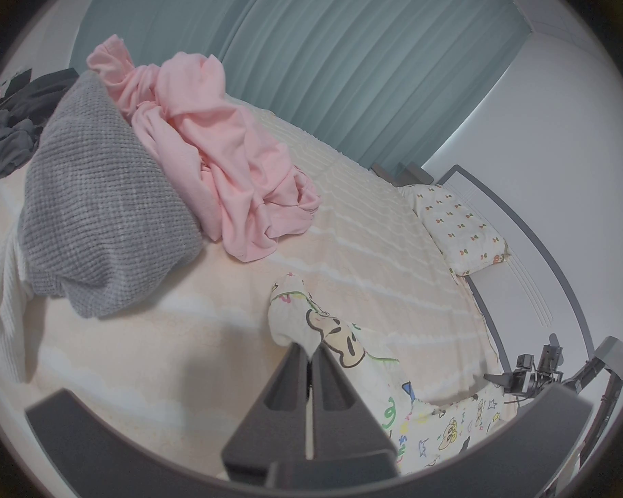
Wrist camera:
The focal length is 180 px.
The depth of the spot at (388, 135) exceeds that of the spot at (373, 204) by 61.7cm.
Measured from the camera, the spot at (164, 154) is 8.5cm away.
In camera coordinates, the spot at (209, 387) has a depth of 8.6cm.
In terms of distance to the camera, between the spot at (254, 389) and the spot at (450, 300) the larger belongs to the spot at (450, 300).
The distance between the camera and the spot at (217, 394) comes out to 8.5cm.
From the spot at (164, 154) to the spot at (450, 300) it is 63.1cm.
